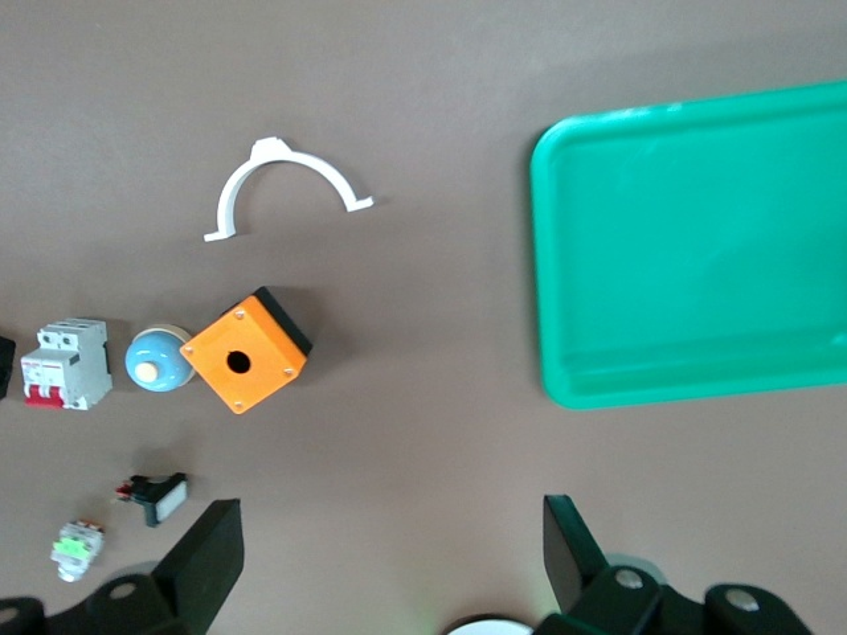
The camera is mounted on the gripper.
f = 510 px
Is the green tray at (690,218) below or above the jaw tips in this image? Above.
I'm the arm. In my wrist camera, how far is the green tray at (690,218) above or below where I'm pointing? Up: 11.5 cm.
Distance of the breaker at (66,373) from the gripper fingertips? 41.6 cm.
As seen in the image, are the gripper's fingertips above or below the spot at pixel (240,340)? Below.
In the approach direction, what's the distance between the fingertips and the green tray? 30.2 cm.
